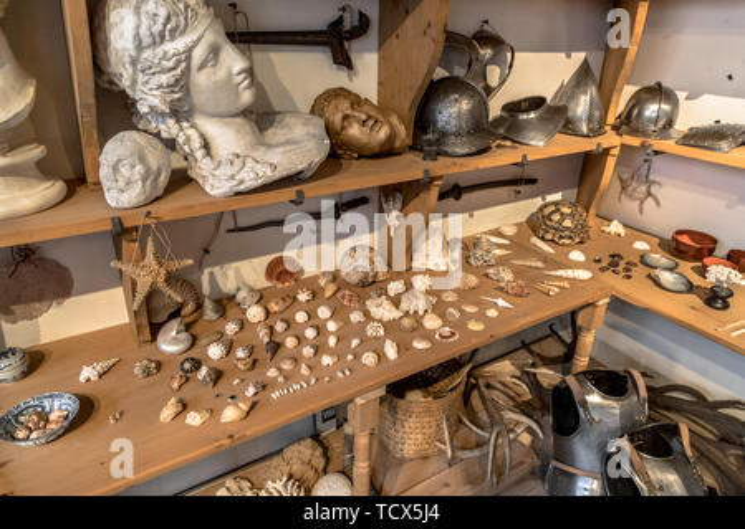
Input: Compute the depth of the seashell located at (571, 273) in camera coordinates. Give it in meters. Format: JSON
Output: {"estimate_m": 1.91}
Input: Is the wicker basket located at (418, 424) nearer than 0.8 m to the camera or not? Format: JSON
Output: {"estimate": false}
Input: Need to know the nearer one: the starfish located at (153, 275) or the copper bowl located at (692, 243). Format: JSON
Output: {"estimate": "starfish"}
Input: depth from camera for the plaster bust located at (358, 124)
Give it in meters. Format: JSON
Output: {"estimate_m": 1.50}
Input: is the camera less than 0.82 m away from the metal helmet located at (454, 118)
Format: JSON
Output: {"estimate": false}
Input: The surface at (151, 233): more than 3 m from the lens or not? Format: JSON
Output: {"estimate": false}
